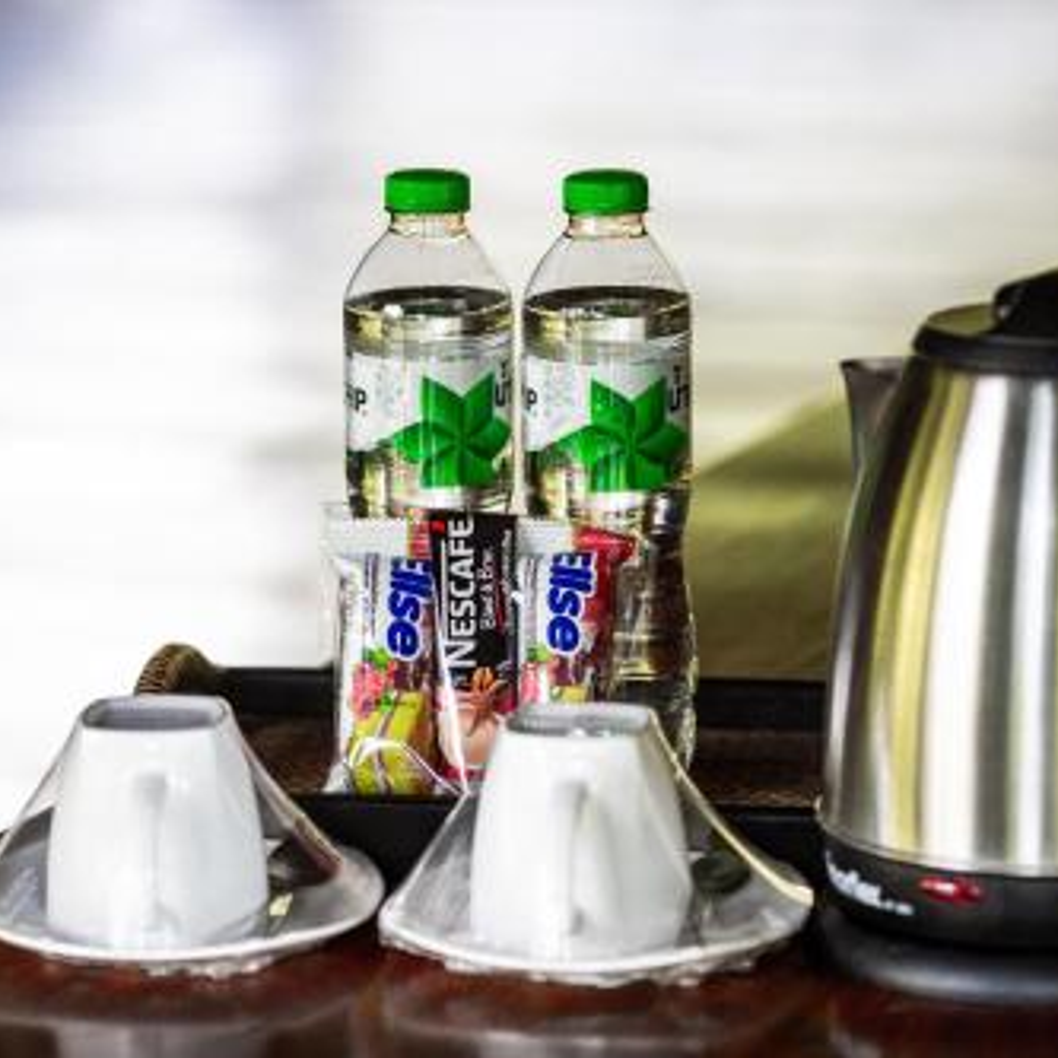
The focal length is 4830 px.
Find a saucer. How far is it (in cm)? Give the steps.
Pixel: (671, 964)
Edges: (382, 913), (799, 929)
Size in pixels = √((799 - 382)² + (929 - 913)²) = 417 px
Actual size ≈ 13.5 cm
Depth = focal length · actual size / size in pixels = 4830 · 13.5 / 417 = 156.4 cm
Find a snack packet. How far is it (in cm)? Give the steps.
Pixel: (386, 659)
Edges: (376, 519), (392, 792)
Size in pixels = √((392 - 376)² + (792 - 519)²) = 273 px
Actual size ≈ 9.5 cm
Depth = focal length · actual size / size in pixels = 4830 · 9.5 / 273 = 168.1 cm
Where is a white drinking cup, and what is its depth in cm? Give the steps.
Pixel: (154, 827)
Edges: (147, 948), (163, 697)
Size in pixels = √((163 - 147)² + (948 - 697)²) = 252 px
Actual size ≈ 8.1 cm
Depth = focal length · actual size / size in pixels = 4830 · 8.1 / 252 = 155.2 cm
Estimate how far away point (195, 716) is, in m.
1.583
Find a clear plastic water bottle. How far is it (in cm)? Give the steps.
Pixel: (614, 417)
Edges: (583, 176), (684, 754)
Size in pixels = √((684 - 583)² + (754 - 176)²) = 587 px
Actual size ≈ 21.2 cm
Depth = focal length · actual size / size in pixels = 4830 · 21.2 / 587 = 174.4 cm
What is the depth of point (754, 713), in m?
1.826
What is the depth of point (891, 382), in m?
1.595
